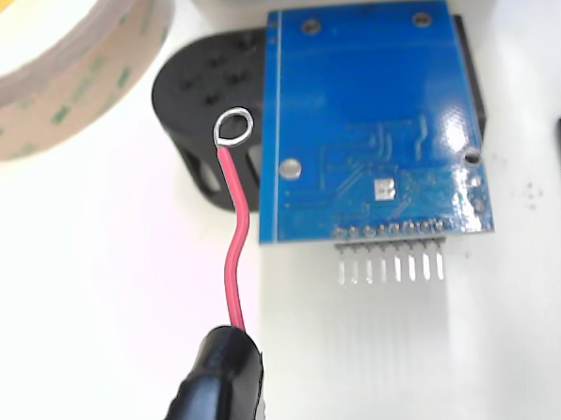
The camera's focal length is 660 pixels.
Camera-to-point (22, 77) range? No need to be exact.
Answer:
~35 cm
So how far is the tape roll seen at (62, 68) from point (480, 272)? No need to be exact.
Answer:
~25 cm
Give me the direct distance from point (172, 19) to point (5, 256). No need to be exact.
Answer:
~19 cm
